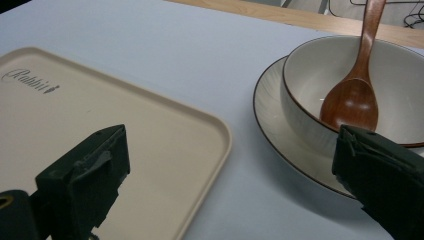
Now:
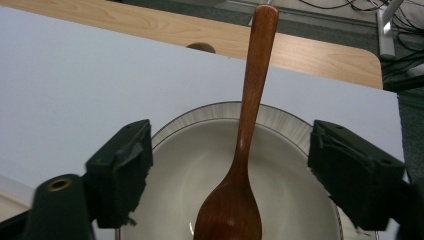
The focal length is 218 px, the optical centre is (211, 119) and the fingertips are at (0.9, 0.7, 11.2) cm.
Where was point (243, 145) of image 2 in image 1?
[365, 50]
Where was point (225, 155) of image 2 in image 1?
[336, 73]
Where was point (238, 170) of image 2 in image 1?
[361, 67]
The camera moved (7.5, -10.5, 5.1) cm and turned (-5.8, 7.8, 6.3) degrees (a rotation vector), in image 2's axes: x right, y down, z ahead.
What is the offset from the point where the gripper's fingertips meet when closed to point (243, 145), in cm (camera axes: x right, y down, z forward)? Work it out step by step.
Match in image 1: (365, 50)
Lens distortion: small
Without the rotation = (365, 50) rotated by (5.8, -7.8, -6.3) degrees = (320, 17)
Disparity in y = 17 - 145 = -128 px
Pixels from centre = 17 - 119 = -102 px
Depth = (focal length * move down - pixels from centre * move ahead) / disparity = (218 * (-10.5) - (-102) * 5.1) / (-128) = (-2289 - (-520.2)) / (-128) = -1768.8 / (-128) = 13.8 cm
Right of the camera = (x - centre x) * depth / focal length = (243 - 211) * 13.8 / 218 = 2.0 cm
Down from the camera = (y - centre y) * depth / focal length = (145 - 119) * 13.8 / 218 = 1.6 cm
Offset = (right, down, depth) - fingertips = (2.0, 1.6, 13.8) - (0.9, 0.7, 11.2) = (1.1, 0.9, 2.6) cm
Between the fingers? no
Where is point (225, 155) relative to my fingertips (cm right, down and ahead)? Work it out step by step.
Match in image 1: (336, 73)
Lens distortion: small
Without the rotation = (336, 73) rotated by (5.8, -7.8, -6.3) degrees = (296, 42)
Disparity in y = 42 - 155 = -113 px
Pixels from centre = 42 - 119 = -77 px
Depth = (focal length * move down - pixels from centre * move ahead) / disparity = (218 * (-10.5) - (-77) * 5.1) / (-113) = (-2289 - (-392.7)) / (-113) = -1896.3 / (-113) = 16.8 cm
Right of the camera = (x - centre x) * depth / focal length = (225 - 211) * 16.8 / 218 = 1.1 cm
Down from the camera = (y - centre y) * depth / focal length = (155 - 119) * 16.8 / 218 = 2.8 cm
Offset = (right, down, depth) - fingertips = (1.1, 2.8, 16.8) - (0.9, 0.7, 11.2) = (0.2, 2.1, 5.6) cm
Between the fingers? no
